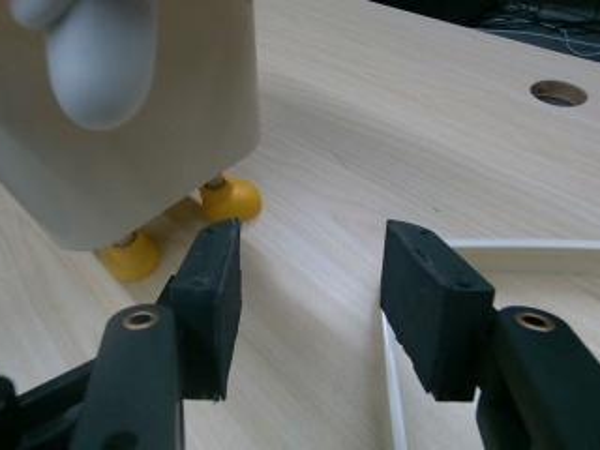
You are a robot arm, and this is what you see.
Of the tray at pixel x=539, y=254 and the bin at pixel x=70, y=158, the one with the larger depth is the tray.
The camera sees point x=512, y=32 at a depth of 1867 millimetres.
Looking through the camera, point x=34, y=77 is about 134 millimetres away.
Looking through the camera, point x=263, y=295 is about 263 millimetres away.
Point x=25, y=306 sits 261 millimetres from the camera.
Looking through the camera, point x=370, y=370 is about 230 millimetres away.
